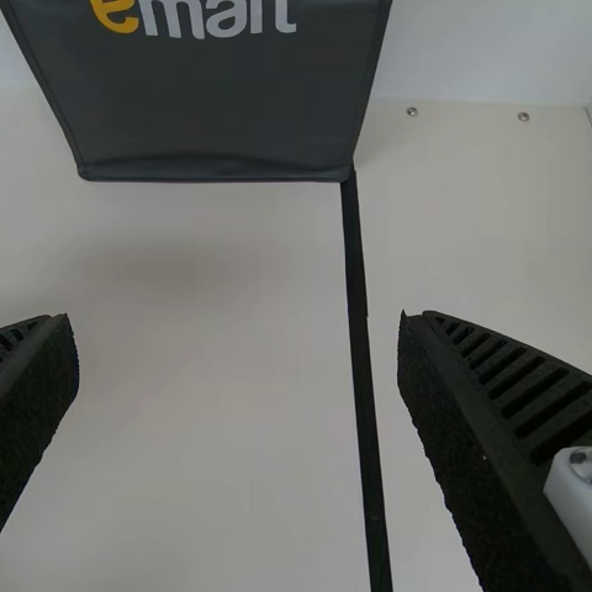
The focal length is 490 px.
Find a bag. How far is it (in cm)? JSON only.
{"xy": [163, 89], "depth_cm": 41.2}
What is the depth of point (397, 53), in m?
0.542
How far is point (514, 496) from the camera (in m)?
0.065
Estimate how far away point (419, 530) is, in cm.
39.2
